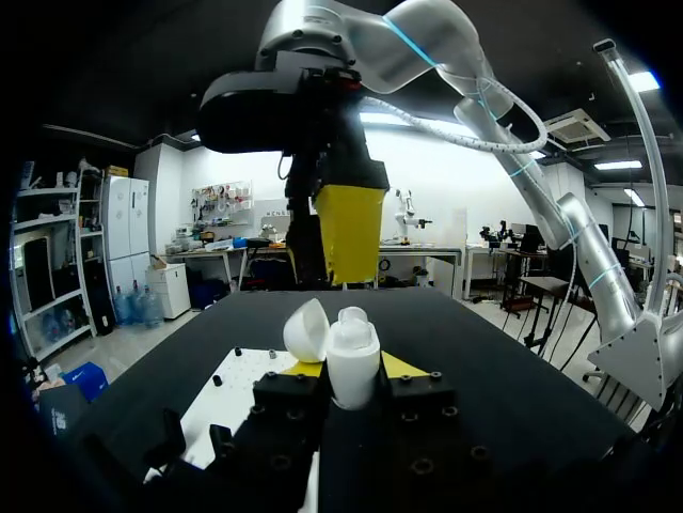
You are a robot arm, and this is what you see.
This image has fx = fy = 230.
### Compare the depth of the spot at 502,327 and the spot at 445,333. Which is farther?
The spot at 502,327

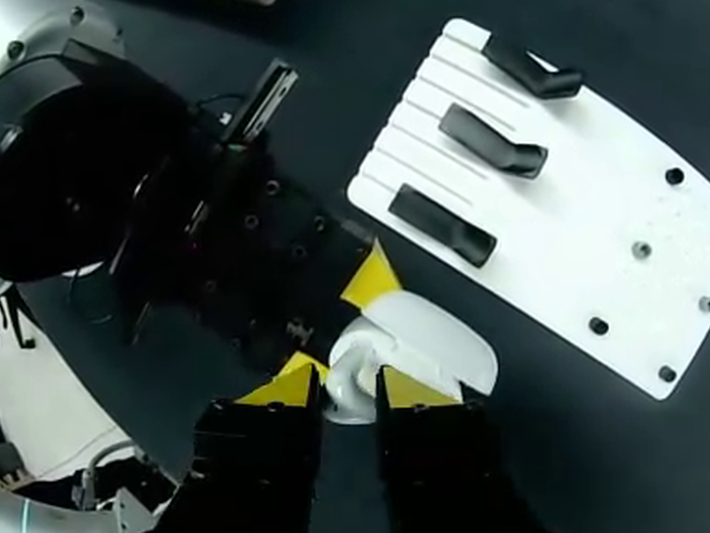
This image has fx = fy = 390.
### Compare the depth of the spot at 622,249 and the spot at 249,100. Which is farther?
The spot at 622,249

